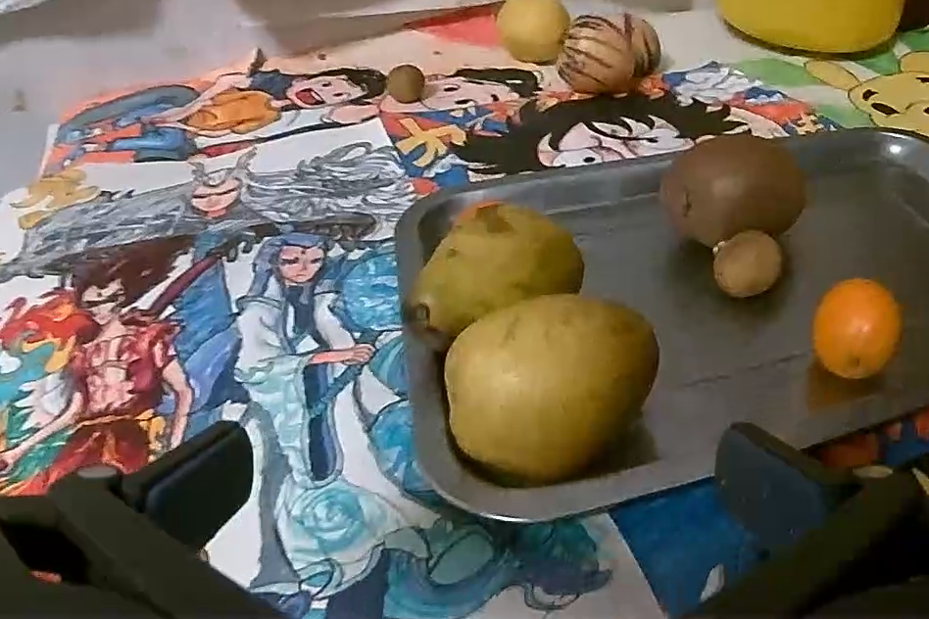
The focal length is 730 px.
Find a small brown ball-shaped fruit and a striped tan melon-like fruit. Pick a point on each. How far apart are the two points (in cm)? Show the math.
Small brown ball-shaped fruit: pixel (747, 264), depth ≈ 27.4 cm
Striped tan melon-like fruit: pixel (594, 61), depth ≈ 46.5 cm
Offset in the image plane ≈ 13.5 cm
Depth offset = 46.5 − 27.4 = 19.1 cm
Distance = √(offset in the image plane² + depth offset²) = √(13.5² + 19.1²) = 23.4 cm
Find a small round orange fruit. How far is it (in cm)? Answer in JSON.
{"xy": [855, 317], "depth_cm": 22.2}
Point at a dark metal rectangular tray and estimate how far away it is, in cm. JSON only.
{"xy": [899, 212], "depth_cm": 32.5}
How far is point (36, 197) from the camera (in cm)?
37.4
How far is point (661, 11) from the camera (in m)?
0.65
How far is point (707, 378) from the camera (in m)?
0.25
